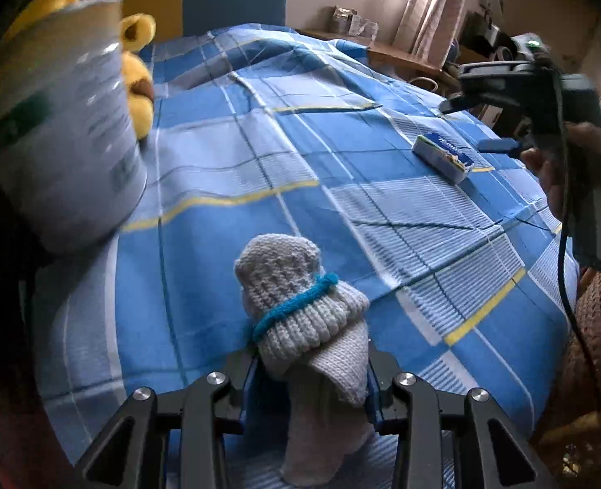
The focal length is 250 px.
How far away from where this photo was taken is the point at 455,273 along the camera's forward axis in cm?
17.0

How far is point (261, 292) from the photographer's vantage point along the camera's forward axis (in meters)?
0.091

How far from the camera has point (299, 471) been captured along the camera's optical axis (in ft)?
0.233

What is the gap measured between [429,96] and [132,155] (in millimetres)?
633

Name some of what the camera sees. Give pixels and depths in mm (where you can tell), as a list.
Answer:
- blue headboard (233,4)
- large white cylindrical container (65,140)
- blue plaid bedsheet (229,161): 216 mm
- grey knitted sock (307,317): 83 mm
- yellow plush bear (136,78): 186 mm

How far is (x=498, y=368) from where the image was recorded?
0.111 meters

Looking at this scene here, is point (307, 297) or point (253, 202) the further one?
point (253, 202)

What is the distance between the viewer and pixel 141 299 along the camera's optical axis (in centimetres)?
12.6

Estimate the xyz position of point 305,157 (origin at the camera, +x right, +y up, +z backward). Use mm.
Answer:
(4, 83, -233)

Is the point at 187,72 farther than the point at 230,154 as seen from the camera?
Yes

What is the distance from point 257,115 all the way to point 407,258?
9.23 inches

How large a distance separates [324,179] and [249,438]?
19.8cm

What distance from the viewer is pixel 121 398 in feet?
0.265

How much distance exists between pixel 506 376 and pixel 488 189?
0.266m

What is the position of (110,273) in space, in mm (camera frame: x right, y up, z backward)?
(-124, -16, -130)

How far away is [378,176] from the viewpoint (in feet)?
0.767

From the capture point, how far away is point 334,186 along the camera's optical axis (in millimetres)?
213

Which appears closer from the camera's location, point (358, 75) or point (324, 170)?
point (324, 170)
